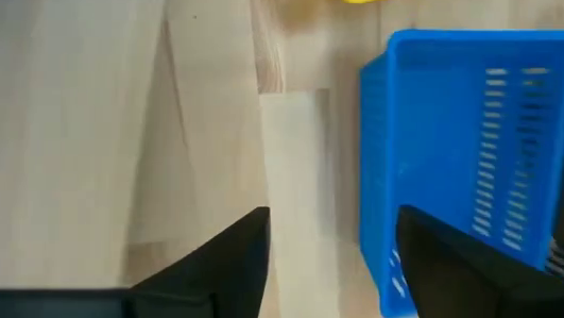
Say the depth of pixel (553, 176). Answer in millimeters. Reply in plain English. Pixel (553, 176) lies at roughly 187 millimeters from the camera.
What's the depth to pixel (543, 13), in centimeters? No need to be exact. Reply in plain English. Looking through the camera, pixel (543, 13) is about 24 centimeters away.
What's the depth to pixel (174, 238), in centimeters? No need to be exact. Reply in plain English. Measured from the camera, pixel (174, 238) is 21 centimeters away.
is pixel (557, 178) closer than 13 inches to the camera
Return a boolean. True
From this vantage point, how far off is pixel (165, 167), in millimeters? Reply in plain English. The estimated depth of pixel (165, 167) from the camera is 197 millimeters.
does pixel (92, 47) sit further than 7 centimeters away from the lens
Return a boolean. True
